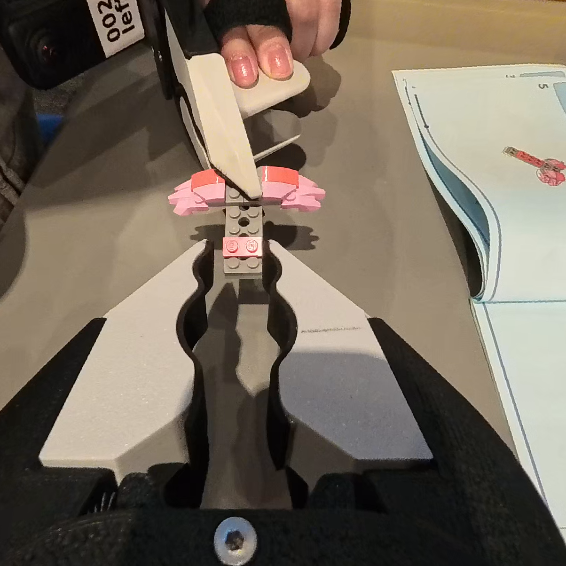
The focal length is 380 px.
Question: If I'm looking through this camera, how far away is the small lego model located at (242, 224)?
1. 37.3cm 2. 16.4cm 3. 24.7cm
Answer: 2

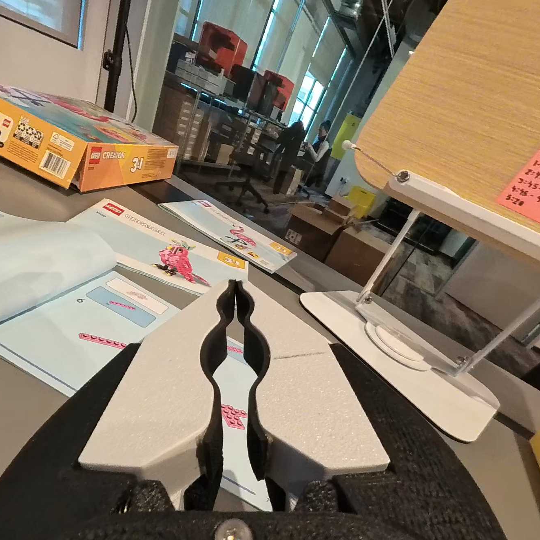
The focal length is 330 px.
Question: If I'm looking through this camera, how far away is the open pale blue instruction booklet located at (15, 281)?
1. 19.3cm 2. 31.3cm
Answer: 1

